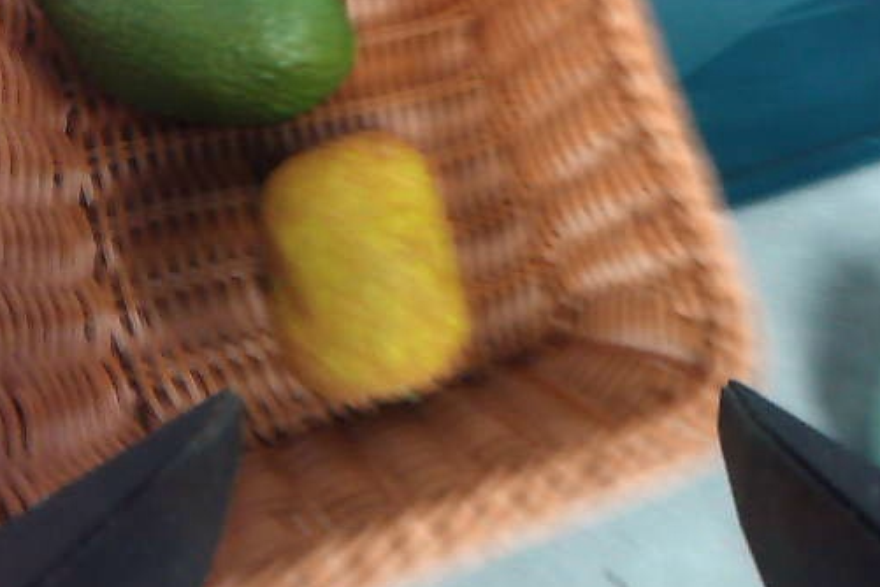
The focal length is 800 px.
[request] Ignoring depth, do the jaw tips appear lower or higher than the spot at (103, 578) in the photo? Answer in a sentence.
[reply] The jaw tips are higher in the photo.
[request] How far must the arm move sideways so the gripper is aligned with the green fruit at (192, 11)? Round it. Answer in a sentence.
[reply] I'd say 7 centimeters left.
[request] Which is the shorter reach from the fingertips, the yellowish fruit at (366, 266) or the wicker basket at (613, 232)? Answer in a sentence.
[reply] The yellowish fruit, it's closer.
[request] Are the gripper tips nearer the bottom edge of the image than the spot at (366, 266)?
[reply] Yes.
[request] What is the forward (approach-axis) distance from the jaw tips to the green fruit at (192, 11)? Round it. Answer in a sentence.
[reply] The green fruit at (192, 11) is 10 centimeters ahead.
